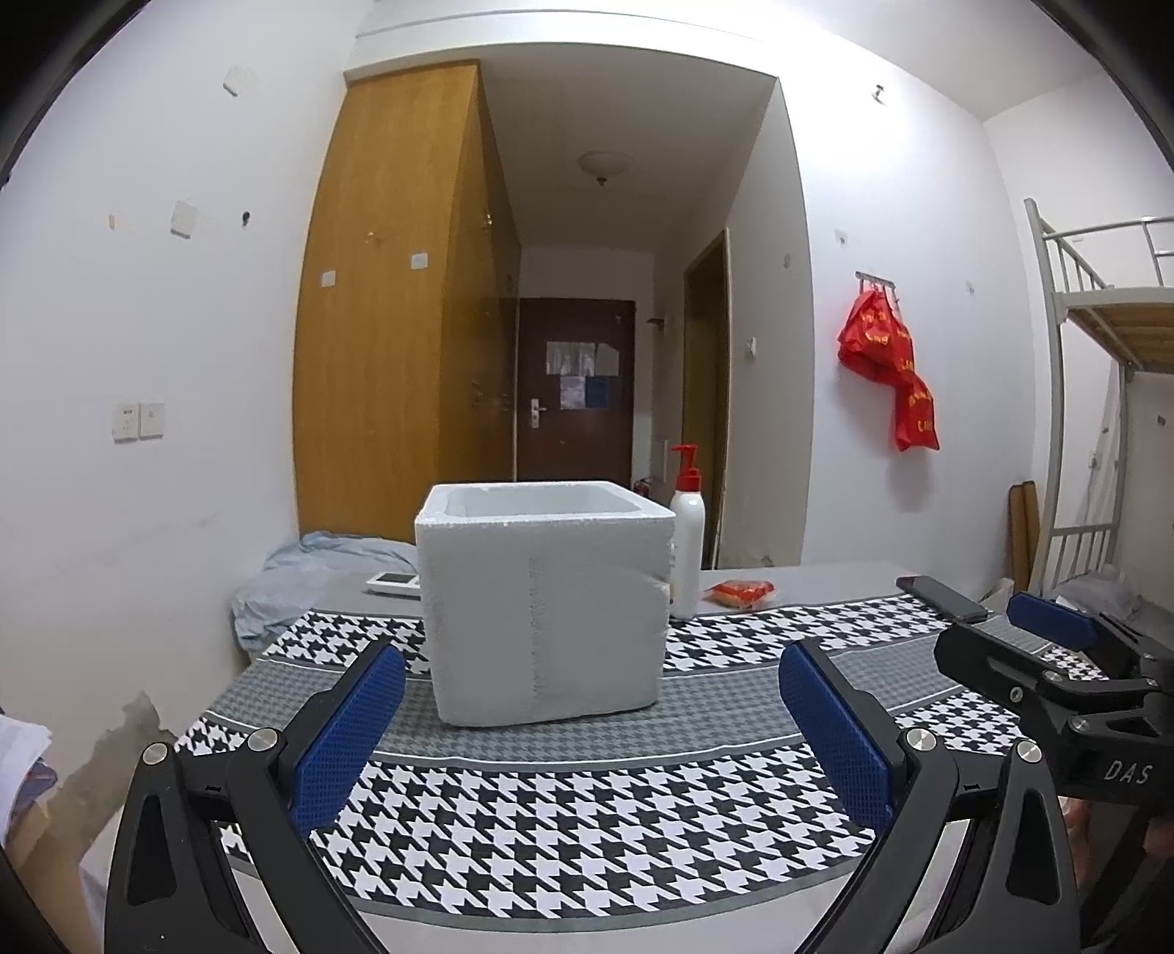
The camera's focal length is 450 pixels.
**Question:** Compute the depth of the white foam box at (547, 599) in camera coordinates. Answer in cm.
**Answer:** About 29 cm.

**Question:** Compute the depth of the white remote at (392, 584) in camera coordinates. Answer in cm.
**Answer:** About 55 cm.

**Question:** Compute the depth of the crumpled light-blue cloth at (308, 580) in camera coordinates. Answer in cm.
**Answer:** About 115 cm.

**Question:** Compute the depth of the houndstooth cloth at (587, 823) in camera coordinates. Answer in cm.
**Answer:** About 22 cm.

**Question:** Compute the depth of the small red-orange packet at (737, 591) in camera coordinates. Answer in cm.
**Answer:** About 54 cm.

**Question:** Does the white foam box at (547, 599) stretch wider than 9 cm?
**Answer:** Yep.

